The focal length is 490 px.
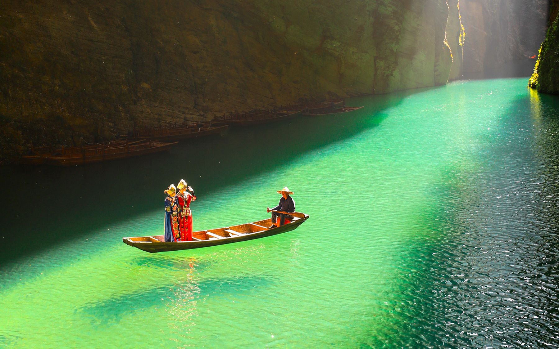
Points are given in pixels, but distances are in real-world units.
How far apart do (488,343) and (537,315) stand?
1827 millimetres

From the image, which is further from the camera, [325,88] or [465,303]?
[325,88]

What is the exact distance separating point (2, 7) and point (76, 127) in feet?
30.1

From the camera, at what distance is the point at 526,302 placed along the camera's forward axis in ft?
38.7

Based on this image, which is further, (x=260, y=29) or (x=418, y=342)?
(x=260, y=29)

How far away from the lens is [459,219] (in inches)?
706

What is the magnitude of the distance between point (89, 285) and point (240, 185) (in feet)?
38.0

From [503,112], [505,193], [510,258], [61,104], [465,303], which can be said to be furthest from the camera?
[503,112]

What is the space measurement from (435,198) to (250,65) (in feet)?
128

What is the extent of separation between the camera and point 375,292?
12812mm

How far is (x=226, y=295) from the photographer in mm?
12906

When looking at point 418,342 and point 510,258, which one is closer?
point 418,342

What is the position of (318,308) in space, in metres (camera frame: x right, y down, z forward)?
(0.96, 3.32, 12.08)

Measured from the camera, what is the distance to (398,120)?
46.1m

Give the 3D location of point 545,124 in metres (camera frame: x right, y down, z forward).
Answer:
(19.44, -3.67, 35.66)

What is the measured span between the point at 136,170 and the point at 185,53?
21.9 metres

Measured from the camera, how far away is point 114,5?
136 ft

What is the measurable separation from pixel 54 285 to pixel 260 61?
47.1 meters

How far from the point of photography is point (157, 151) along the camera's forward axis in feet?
109

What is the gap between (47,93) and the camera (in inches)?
1341

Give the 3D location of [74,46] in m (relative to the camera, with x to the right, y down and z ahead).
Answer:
(-15.46, -9.68, 36.88)

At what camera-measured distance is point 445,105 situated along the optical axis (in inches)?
2152

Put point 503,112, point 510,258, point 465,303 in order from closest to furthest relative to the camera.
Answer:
1. point 465,303
2. point 510,258
3. point 503,112
